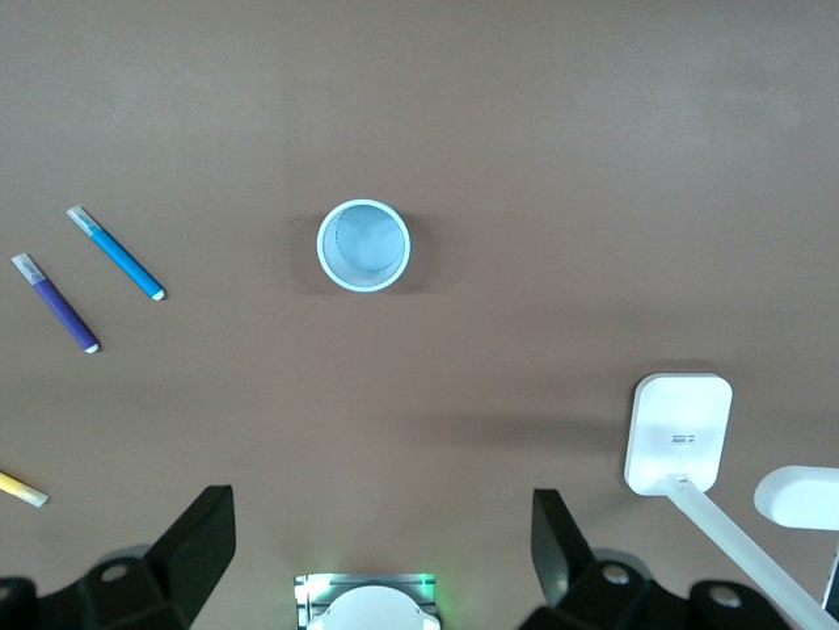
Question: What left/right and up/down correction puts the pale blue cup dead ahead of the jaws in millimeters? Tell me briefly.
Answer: The offset is 51 millimetres to the left and 95 millimetres up.

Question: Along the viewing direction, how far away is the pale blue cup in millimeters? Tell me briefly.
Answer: It's about 582 millimetres away.

